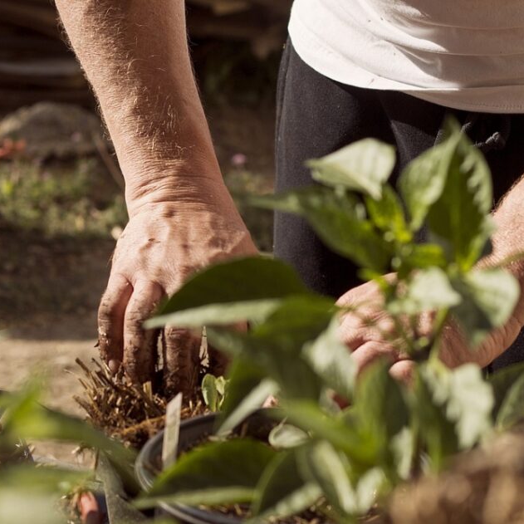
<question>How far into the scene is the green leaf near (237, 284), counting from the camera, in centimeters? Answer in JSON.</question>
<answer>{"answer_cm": 102.1}</answer>
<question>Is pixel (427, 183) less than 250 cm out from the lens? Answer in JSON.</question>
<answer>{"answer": true}</answer>
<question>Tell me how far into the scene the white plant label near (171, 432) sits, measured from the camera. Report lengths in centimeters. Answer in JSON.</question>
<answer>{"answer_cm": 113.6}</answer>
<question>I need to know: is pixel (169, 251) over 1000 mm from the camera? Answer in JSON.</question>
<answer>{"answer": true}</answer>
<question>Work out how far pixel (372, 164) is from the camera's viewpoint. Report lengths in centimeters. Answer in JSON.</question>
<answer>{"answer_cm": 101.3}</answer>
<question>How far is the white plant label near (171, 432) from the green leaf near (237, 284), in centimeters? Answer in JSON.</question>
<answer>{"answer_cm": 17.0}</answer>
